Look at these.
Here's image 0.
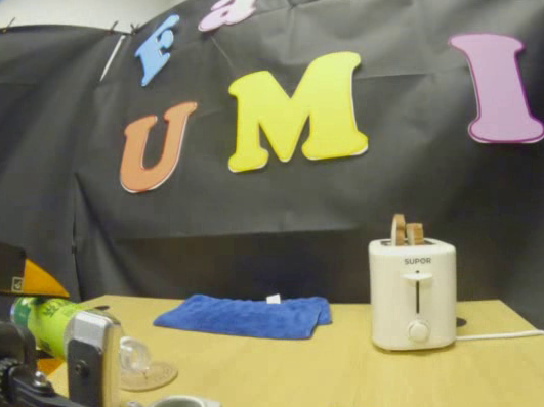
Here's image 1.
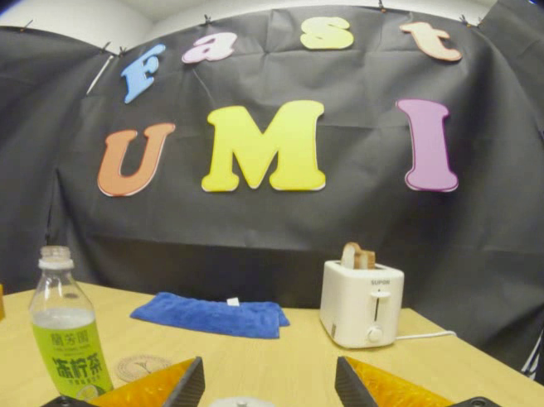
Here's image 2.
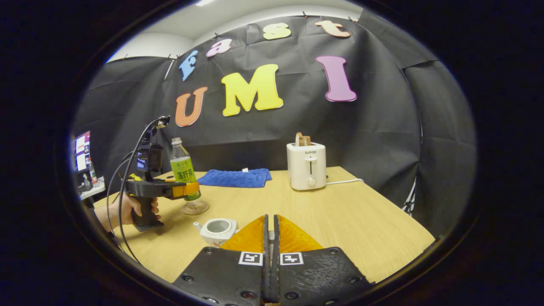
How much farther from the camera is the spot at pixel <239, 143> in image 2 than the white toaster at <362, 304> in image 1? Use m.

0.337 m.

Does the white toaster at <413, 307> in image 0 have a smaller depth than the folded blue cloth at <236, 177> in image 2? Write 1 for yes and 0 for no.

1

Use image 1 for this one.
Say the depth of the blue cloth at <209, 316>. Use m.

0.537 m.

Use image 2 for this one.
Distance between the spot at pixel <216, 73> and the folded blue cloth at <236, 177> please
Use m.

0.815 m.

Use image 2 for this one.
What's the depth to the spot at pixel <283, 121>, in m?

0.663 m.

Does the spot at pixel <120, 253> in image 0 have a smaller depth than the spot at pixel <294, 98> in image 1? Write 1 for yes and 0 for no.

0

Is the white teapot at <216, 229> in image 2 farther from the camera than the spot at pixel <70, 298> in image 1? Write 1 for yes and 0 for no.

1

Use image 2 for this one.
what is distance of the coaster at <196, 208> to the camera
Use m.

0.354 m.

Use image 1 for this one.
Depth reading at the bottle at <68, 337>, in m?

0.127 m.

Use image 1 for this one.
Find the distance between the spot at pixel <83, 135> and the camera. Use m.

1.050 m.

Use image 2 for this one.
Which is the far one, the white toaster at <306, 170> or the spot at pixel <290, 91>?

The spot at pixel <290, 91>.

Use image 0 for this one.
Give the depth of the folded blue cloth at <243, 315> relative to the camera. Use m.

0.626 m.

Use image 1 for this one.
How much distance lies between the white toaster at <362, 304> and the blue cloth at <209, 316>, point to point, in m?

0.331 m.

